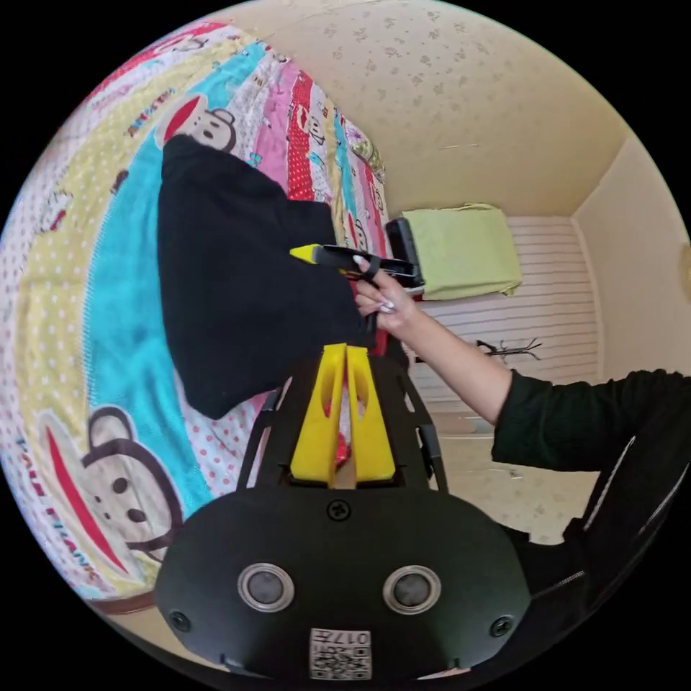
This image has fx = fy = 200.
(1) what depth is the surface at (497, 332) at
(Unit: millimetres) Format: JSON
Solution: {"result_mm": 2086}
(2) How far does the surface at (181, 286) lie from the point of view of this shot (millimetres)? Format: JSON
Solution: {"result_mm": 194}
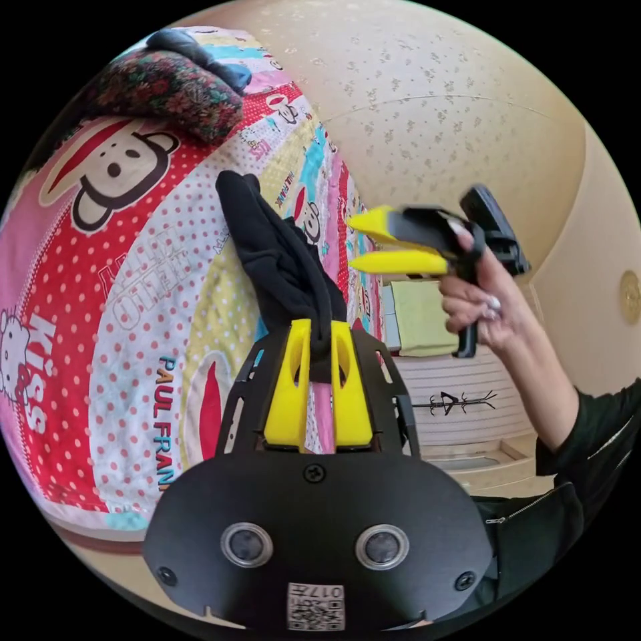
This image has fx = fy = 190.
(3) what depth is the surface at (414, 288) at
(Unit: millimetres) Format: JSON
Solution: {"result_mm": 2292}
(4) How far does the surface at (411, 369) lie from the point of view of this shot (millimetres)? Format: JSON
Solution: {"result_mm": 2608}
